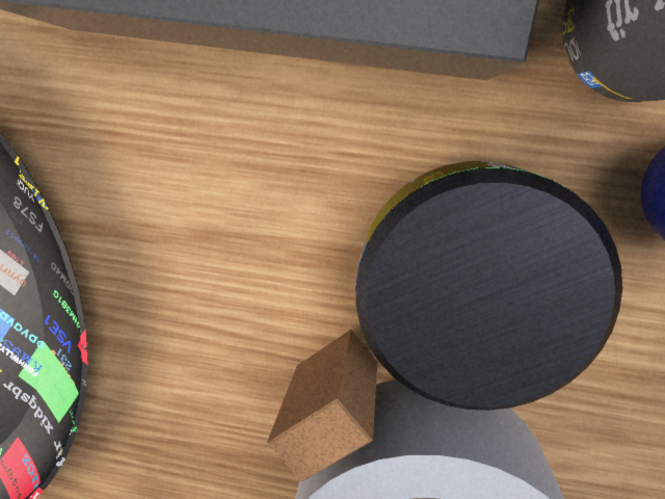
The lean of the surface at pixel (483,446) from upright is 0 deg.
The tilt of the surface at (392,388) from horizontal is 90 deg.
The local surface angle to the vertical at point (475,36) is 90 deg.
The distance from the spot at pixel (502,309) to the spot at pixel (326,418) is 6.6 cm.
